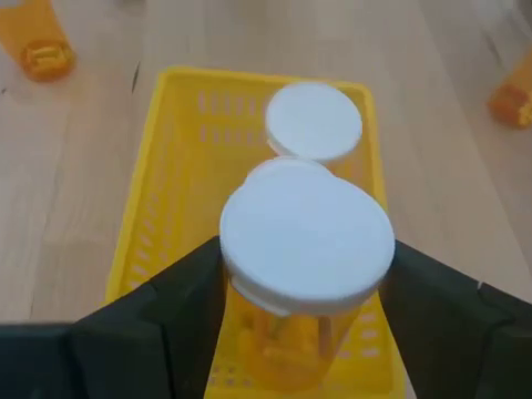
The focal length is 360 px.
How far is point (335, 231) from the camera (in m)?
0.09
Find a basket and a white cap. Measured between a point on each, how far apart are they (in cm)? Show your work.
Basket: at (204, 145), depth ≈ 21.3 cm
White cap: at (313, 116), depth ≈ 15.2 cm
Offset across the image ≈ 5.6 cm
Depth offset = 21.3 − 15.2 = 6.1 cm
Total distance = √(offset across the image² + depth offset²) = √(5.6² + 6.1²) = 8.3 cm
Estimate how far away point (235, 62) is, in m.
0.27
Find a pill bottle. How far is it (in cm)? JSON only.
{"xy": [307, 242], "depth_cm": 9.2}
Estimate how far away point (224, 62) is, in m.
0.27
